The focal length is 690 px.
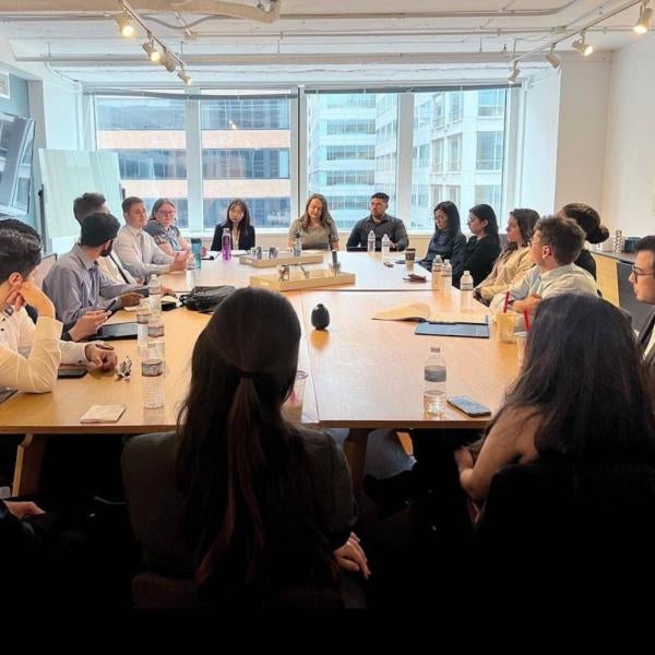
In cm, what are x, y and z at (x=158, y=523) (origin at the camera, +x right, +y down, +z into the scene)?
(-33, 39, 137)

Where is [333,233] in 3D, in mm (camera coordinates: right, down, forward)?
(59, -923, 6758)

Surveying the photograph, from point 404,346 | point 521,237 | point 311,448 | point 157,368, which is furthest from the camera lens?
point 521,237

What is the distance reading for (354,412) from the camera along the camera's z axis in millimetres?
2100

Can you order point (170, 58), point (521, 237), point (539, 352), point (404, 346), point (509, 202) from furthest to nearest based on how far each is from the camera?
point (509, 202) > point (170, 58) > point (521, 237) > point (404, 346) > point (539, 352)

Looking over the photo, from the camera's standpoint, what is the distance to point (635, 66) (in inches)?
269

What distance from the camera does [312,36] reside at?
6.57 metres

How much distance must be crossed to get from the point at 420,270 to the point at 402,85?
4449 mm

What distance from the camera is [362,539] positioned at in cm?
258

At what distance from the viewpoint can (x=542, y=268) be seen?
3371 mm

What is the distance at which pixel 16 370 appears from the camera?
7.04 ft

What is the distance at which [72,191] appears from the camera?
777 centimetres

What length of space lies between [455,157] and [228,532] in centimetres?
858

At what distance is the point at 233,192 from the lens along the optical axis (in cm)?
941

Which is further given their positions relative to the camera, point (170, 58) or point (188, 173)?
point (188, 173)

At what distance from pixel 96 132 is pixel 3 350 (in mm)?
7794

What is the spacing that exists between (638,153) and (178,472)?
21.8 feet

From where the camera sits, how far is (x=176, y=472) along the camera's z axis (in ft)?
4.36

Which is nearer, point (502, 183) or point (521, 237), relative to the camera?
point (521, 237)

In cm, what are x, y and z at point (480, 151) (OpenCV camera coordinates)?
(204, -235, 920)

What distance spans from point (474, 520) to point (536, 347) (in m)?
0.61

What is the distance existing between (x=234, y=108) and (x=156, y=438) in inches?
332

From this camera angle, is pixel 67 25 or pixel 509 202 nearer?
pixel 67 25
